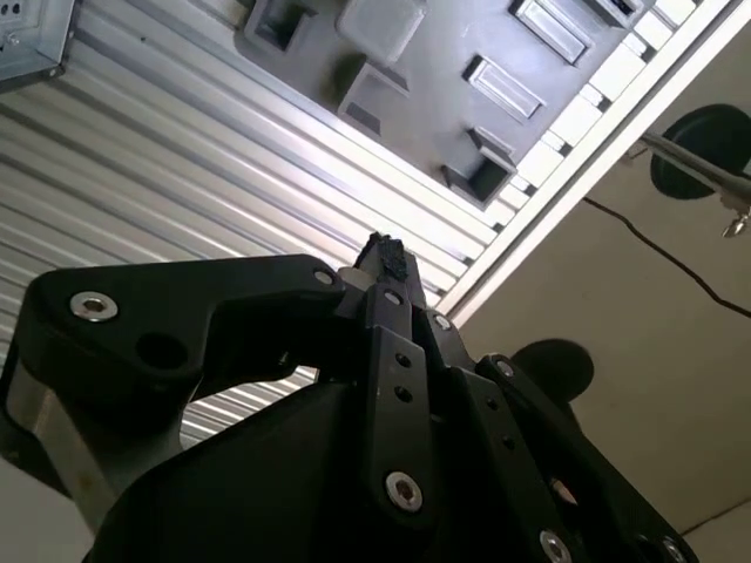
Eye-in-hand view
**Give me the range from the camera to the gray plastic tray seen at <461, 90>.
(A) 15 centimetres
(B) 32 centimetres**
B

